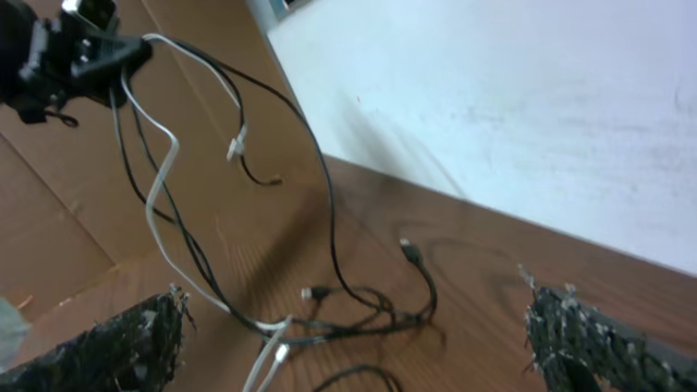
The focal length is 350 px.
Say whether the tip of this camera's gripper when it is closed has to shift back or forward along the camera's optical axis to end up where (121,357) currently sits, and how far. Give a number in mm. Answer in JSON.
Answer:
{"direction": "back", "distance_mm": 22}

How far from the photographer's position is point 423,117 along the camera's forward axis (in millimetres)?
529

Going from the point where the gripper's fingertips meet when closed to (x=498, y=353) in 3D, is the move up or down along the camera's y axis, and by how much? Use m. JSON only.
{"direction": "down", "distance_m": 0.110}

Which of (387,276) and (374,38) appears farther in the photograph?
(374,38)

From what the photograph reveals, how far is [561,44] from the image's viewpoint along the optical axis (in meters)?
0.304

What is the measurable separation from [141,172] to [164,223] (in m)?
0.140

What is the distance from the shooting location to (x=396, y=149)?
2.132ft

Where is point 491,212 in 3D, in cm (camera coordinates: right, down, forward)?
(20.6, 2.6, 49.6)

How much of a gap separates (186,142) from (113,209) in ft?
0.758

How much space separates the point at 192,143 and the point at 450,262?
28.19 inches

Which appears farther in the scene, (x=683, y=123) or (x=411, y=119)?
(x=411, y=119)

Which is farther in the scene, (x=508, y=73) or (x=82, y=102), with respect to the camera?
(x=82, y=102)

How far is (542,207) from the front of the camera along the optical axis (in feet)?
1.376

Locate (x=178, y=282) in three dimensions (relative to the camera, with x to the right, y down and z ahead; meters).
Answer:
(-0.324, 0.171, 0.682)

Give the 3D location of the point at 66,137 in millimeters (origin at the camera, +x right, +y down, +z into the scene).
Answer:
(-604, -123, 760)

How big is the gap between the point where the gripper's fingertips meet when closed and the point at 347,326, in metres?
0.346

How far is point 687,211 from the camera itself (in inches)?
11.36

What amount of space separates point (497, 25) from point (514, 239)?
0.246 m

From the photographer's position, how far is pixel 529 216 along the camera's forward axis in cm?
44.7

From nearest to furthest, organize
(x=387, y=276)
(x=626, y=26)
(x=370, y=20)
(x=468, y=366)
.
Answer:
(x=626, y=26), (x=468, y=366), (x=387, y=276), (x=370, y=20)

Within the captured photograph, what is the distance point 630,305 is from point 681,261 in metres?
0.062

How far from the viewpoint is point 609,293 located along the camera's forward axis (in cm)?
32.6

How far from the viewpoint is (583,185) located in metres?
0.359

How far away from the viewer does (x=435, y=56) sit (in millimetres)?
441

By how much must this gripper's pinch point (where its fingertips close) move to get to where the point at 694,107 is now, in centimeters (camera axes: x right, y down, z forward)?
(24.9, -9.7, 15.6)

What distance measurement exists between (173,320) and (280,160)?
36.63 inches

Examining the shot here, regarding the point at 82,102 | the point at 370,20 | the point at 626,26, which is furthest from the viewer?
the point at 82,102
